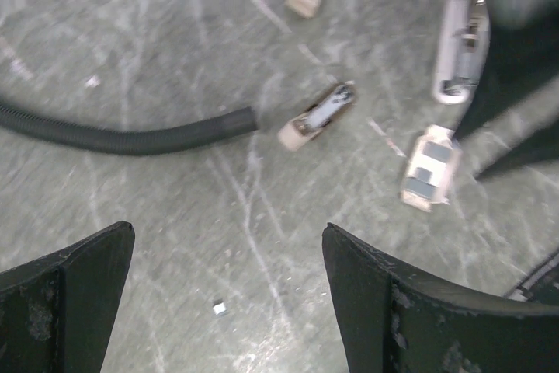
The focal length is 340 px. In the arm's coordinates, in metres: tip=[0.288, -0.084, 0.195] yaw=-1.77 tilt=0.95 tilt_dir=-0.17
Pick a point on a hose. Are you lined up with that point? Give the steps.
Hose: at (159, 141)
Spot straight below the gripper: (242, 217)
Error right in the image ≈ -0.078 m
Error up in the image ≈ 0.072 m
Image right, in the arm's axes = (cos(yaw), sin(yaw)) = (cos(-1.77), sin(-1.77)) = (-0.198, -0.980)
Image up, in the arm's axes = (-sin(yaw), cos(yaw)) = (0.980, -0.198)
Move = error right · image right + error up · image up = -0.078 · (-0.198, -0.980) + 0.072 · (0.980, -0.198) = (0.086, 0.062) m
Target = tip + move = (0.288, -0.084) + (0.086, 0.062) = (0.374, -0.022) m
Distance to move = √(0.086² + 0.062²) = 0.106 m
Lined up (within 0.02 m)? 0.106 ≥ 0.02, so no
